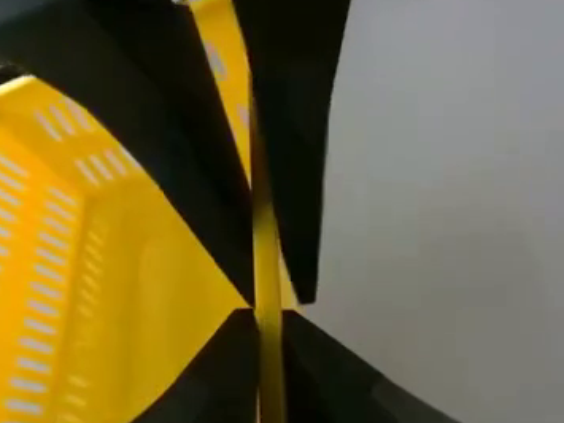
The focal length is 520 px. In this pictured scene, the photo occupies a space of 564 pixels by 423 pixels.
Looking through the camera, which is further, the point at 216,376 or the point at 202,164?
the point at 202,164

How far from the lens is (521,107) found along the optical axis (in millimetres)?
262

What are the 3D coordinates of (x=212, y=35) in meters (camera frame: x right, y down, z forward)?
(-0.025, -0.060, 0.179)

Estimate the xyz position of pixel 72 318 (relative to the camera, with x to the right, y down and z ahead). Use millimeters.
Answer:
(-82, 42, 192)

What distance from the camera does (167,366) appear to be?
0.179 m

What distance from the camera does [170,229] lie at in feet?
0.682

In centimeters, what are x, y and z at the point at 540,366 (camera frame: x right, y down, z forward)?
(9.5, 5.8, 19.9)

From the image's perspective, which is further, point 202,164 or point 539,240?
point 539,240

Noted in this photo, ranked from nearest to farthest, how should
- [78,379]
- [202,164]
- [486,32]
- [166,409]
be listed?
[166,409]
[202,164]
[78,379]
[486,32]

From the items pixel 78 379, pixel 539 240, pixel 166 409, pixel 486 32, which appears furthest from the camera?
pixel 486 32

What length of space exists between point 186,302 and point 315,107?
117 millimetres

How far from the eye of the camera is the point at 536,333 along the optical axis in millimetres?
206

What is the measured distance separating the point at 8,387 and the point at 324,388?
13.9cm

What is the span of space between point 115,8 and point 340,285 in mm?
181

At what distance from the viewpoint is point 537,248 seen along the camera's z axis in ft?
0.733

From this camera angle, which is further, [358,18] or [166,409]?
[358,18]

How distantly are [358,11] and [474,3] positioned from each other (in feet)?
0.220

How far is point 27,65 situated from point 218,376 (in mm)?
59

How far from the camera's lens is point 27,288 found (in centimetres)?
18.2

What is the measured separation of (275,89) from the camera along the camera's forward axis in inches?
3.43

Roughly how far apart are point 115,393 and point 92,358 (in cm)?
1.6

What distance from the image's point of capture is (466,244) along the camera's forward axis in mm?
234

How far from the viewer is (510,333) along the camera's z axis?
0.684ft
